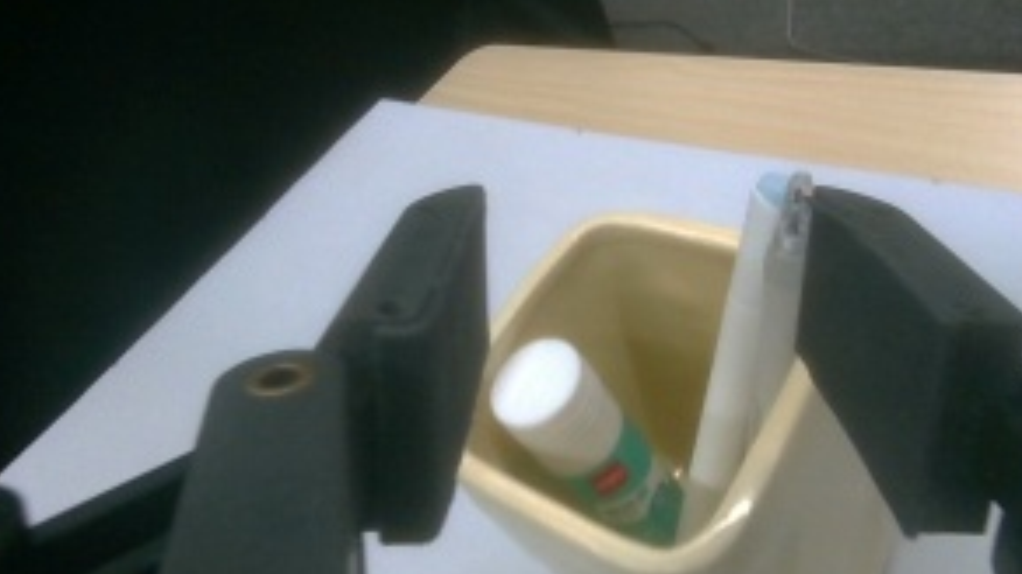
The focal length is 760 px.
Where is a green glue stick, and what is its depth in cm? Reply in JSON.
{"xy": [558, 414], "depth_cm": 18.0}
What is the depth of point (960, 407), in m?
0.07
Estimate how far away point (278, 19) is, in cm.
125.7
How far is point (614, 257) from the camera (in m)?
0.21
